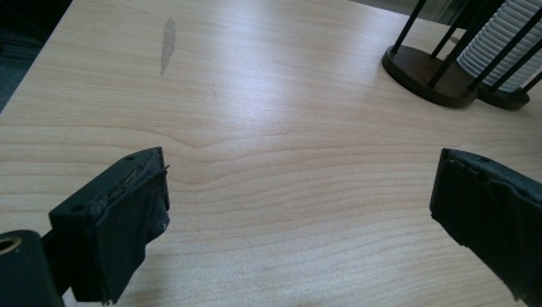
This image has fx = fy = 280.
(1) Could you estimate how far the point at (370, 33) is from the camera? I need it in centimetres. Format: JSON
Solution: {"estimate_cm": 37.6}
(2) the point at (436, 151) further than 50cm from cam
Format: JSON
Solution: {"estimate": false}
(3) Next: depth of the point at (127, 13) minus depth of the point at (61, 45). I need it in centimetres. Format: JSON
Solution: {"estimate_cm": 5.1}
